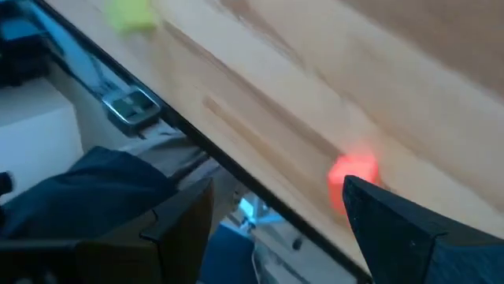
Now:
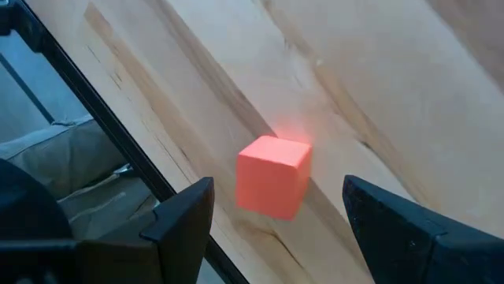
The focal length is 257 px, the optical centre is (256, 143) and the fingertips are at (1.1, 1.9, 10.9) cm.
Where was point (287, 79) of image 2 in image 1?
[347, 120]
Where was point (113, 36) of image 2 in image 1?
[222, 111]
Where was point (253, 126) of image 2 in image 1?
[331, 154]
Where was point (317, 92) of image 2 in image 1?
[370, 125]
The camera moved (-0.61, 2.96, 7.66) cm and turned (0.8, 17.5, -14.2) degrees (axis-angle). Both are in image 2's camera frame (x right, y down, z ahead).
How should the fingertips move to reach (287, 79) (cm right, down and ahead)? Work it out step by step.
Same point in image 1: (347, 120)
Lens distortion: small
Corrected for the turn = (347, 120) rotated by (-0.8, -17.5, 14.2) degrees = (268, 137)
Parallax in y = 137 - 79 = 58 px
Pixels from centre = 137 - 143 = -6 px
Depth = (focal length · move down - pixels from centre · move ahead) / parallax = (257 · 2.96 - (-6) · 7.66) / 58 = (760.72 - (-45.96)) / 58 = 806.68 / 58 = 13.9 cm
Right of the camera = (x - centre x) · depth / focal length = (287 - 256) · 13.9 / 257 = 1.7 cm
Down from the camera = (y - centre y) · depth / focal length = (79 - 143) · 13.9 / 257 = -3.5 cm
Offset = (right, down, depth) - fingertips = (1.7, -3.5, 13.9) - (1.1, 1.9, 10.9) = (0.6, -5.4, 3.0) cm
Between the fingers? no
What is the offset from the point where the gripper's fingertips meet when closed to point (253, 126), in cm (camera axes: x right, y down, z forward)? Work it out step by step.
Same point in image 1: (331, 154)
Lens distortion: small
Corrected for the turn = (331, 154) rotated by (-0.8, -17.5, 14.2) degrees = (246, 165)
Parallax in y = 165 - 126 = 39 px
Pixels from centre = 165 - 143 = 22 px
Depth = (focal length · move down - pixels from centre · move ahead) / parallax = (257 · 2.96 - 22 · 7.66) / 39 = (760.72 - 168.52) / 39 = 592.2 / 39 = 15.2 cm
Right of the camera = (x - centre x) · depth / focal length = (253 - 256) · 15.2 / 257 = -0.2 cm
Down from the camera = (y - centre y) · depth / focal length = (126 - 143) · 15.2 / 257 = -1.0 cm
Offset = (right, down, depth) - fingertips = (-0.2, -1.0, 15.2) - (1.1, 1.9, 10.9) = (-1.3, -2.9, 4.3) cm
Between the fingers? no
